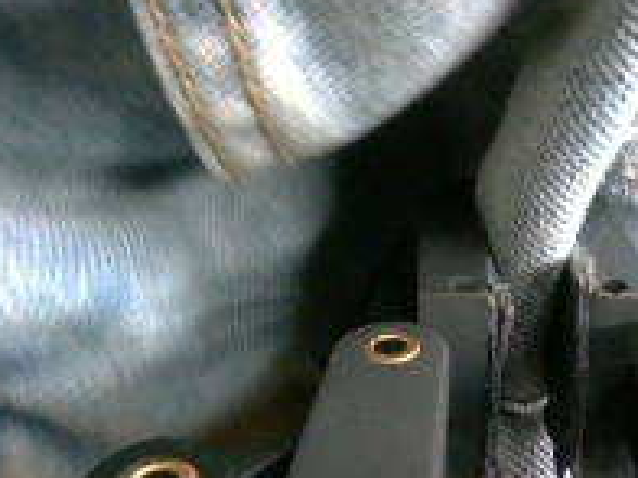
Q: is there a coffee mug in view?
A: no, none visible
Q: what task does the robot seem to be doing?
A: looks like handling denim fabric
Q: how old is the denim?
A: can't tell from a photo
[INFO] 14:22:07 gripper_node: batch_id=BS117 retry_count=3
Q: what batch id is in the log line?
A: The batch id is BS117.
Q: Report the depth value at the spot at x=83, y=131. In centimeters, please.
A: About 8.7 cm
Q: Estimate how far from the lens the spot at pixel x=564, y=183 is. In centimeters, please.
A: About 7.6 cm
